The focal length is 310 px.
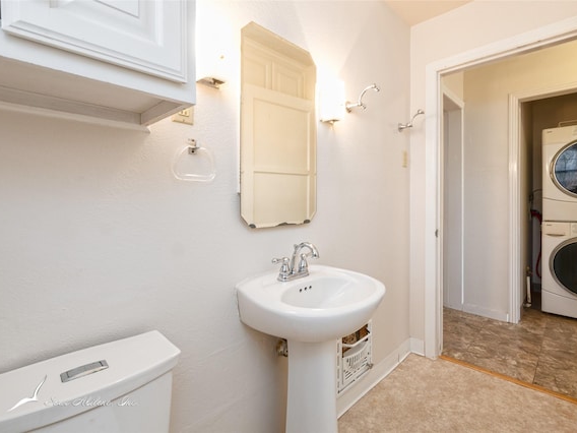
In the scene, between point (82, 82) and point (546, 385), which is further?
point (546, 385)

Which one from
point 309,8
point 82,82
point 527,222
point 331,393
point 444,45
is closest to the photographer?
point 82,82

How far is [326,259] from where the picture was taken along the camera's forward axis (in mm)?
1576

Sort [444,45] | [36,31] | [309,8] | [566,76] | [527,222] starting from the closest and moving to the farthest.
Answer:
[36,31] → [309,8] → [444,45] → [566,76] → [527,222]

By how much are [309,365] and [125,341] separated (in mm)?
636

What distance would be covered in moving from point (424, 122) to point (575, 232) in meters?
1.92

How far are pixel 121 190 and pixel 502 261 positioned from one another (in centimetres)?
312

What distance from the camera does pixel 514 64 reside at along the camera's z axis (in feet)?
9.00

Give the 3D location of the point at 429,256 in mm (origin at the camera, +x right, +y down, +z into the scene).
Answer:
(983, 280, 2131)

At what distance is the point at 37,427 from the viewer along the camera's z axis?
59cm

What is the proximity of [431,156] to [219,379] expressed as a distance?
1876mm

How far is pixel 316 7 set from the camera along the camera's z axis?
150 cm

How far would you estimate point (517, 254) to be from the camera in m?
2.71

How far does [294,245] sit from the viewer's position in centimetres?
139

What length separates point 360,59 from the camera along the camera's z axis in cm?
177

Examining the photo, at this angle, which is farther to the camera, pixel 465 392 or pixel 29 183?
pixel 465 392

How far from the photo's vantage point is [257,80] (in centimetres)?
124

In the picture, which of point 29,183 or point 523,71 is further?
point 523,71

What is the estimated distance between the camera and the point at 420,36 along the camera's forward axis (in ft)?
7.19

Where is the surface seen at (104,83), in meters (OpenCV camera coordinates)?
(-0.38, -0.27, 0.65)

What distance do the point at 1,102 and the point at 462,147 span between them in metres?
3.30

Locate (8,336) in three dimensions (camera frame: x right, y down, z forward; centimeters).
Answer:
(-65, 28, 73)

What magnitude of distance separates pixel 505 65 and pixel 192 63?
3.18 m
